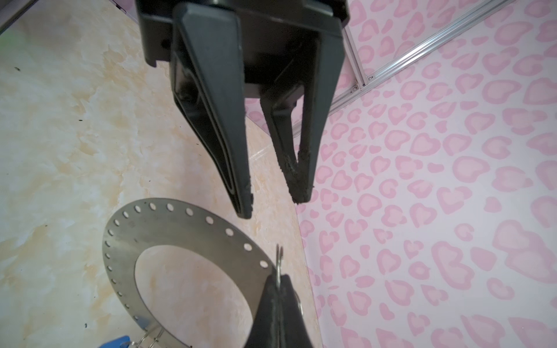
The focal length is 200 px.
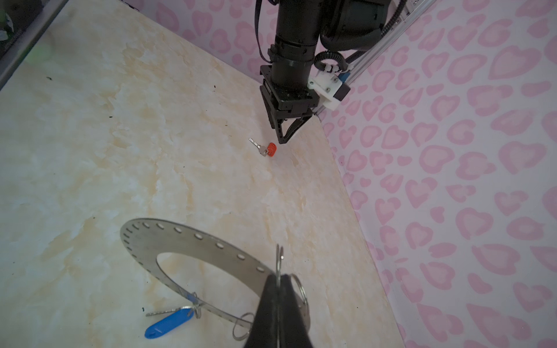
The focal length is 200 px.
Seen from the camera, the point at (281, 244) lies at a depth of 15 inches.
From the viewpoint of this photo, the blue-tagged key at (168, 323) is 8 inches away.
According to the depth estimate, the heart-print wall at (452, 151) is 19 inches from the camera.
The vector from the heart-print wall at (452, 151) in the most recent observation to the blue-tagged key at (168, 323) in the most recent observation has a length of 26 inches.
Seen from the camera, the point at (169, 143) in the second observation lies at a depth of 13 inches.
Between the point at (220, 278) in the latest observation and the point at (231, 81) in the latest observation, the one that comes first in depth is the point at (220, 278) in the latest observation.
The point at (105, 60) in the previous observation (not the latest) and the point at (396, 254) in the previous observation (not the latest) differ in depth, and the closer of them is the point at (105, 60) in the previous observation (not the latest).
